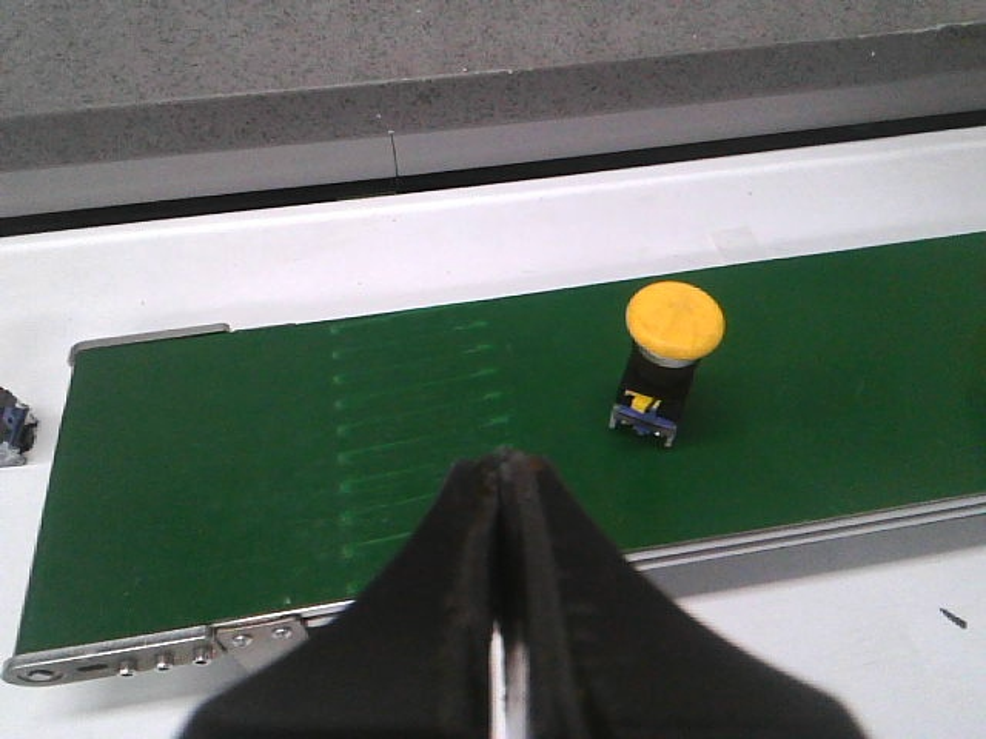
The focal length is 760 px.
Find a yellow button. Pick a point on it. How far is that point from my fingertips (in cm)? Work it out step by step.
Where the fingertips would meet: pixel (491, 554), depth ≈ 11.6 cm
Yellow button: pixel (675, 322), depth ≈ 30.9 cm
Forward = object depth - fingertip depth = 30.9 - 11.6 = 19.3 cm
Right of the fingertips ≈ 7.4 cm
Down from the fingertips ≈ -4.0 cm
Distance = sqrt(forward^2 + right^2 + down^2) = sqrt(19.3^2 + 7.4^2 + (-4.0)^2) = 21.1 cm
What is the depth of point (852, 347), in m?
0.391
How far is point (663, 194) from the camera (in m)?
0.562
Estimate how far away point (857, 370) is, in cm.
38.1
